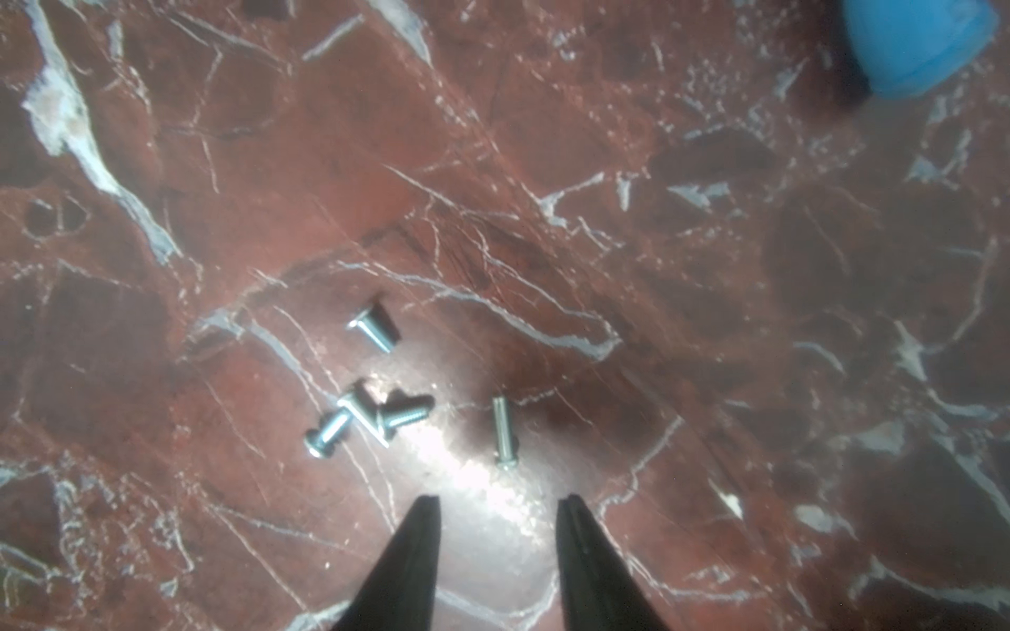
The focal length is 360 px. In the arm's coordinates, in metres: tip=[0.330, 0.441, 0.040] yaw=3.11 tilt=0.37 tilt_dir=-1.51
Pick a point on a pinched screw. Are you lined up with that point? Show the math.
Pinched screw: pixel (373, 325)
Going straight down, the gripper lands at: (502, 463)
Error right in the image ≈ -0.041 m
Error up in the image ≈ 0.044 m
Image right, in the arm's axes = (cos(yaw), sin(yaw)) = (cos(3.11), sin(3.11)) = (-1.000, 0.032)
Image up, in the arm's axes = (-sin(yaw), cos(yaw)) = (-0.032, -1.000)
Move = error right · image right + error up · image up = -0.041 · (-1.000, 0.032) + 0.044 · (-0.032, -1.000) = (0.040, -0.045) m
Goal = tip + move = (0.330, 0.441) + (0.040, -0.045) = (0.370, 0.396) m
Distance to move = √(0.040² + (-0.045)²) = 0.060 m
Lined up (within 0.02 m)? 0.060 ≥ 0.02, so no
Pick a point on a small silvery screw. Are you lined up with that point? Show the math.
Small silvery screw: pixel (500, 404)
Going straight down, the gripper lands at: (502, 463)
Error right in the image ≈ -0.001 m
Error up in the image ≈ 0.020 m
Image right, in the arm's axes = (cos(yaw), sin(yaw)) = (cos(3.11), sin(3.11)) = (-1.000, 0.032)
Image up, in the arm's axes = (-sin(yaw), cos(yaw)) = (-0.032, -1.000)
Move = error right · image right + error up · image up = -0.001 · (-1.000, 0.032) + 0.020 · (-0.032, -1.000) = (0.000, -0.020) m
Goal = tip + move = (0.330, 0.441) + (0.000, -0.020) = (0.330, 0.421) m
Distance to move = √(0.000² + (-0.020)²) = 0.02000 m
Lined up (within 0.02 m)? 0.02000 ≥ 0.02, so no
